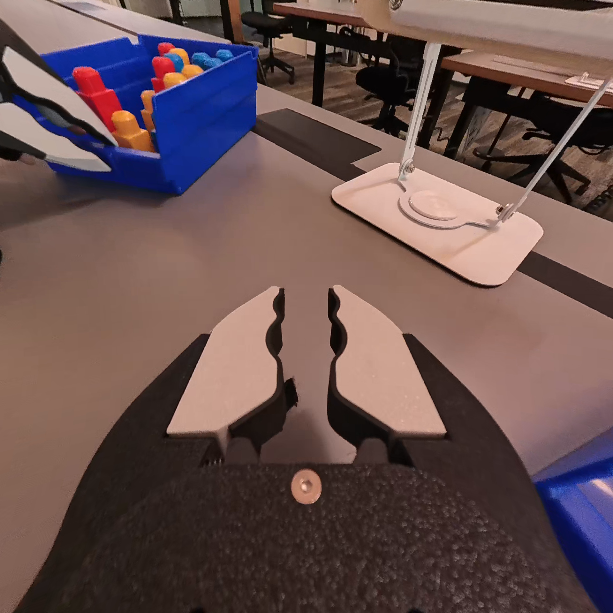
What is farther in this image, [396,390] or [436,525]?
[396,390]

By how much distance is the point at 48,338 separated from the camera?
0.642 feet

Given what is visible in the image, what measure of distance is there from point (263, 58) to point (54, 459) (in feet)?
15.541

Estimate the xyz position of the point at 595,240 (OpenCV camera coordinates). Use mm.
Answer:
(342, -78, 305)

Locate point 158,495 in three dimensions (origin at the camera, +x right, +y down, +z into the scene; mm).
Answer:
(-28, 35, 48)

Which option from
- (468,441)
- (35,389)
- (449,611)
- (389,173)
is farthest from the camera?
(389,173)

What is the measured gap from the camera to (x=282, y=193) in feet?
1.110

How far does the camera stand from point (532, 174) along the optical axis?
1.920 metres

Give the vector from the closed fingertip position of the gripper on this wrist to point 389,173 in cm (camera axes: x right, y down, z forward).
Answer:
(12.1, -18.6, 23.2)

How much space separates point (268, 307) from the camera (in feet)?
0.356

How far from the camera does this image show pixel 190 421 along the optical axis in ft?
0.214

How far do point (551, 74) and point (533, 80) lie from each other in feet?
0.406

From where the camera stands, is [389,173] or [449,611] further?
[389,173]

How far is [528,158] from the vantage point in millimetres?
1738

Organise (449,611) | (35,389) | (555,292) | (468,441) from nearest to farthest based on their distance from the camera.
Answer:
(449,611), (468,441), (35,389), (555,292)

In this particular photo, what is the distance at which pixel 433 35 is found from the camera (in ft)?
0.733

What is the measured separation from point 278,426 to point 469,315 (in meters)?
0.218

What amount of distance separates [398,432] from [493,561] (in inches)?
0.99

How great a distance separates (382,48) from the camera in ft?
4.545

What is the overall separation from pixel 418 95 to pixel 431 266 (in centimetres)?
18.8

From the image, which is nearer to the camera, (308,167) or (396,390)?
(396,390)

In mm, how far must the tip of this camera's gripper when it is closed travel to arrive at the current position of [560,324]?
240

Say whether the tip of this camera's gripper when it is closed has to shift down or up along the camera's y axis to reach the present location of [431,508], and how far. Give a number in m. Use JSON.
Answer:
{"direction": "down", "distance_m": 0.045}

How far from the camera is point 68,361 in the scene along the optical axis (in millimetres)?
185

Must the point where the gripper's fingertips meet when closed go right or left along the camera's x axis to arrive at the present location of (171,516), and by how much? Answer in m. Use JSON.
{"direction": "left", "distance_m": 0.024}

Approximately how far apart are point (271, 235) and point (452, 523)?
10.73 inches

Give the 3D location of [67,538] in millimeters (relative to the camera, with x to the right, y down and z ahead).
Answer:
(-43, 41, 46)
